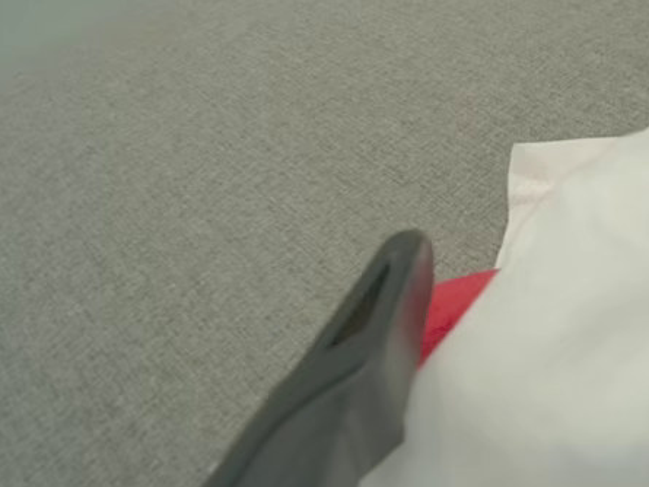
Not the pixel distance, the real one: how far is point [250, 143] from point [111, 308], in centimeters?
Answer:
Approximately 8.0 cm
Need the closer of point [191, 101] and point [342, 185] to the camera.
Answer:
Point [342, 185]
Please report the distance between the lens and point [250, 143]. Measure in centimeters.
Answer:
Approximately 29.7 cm
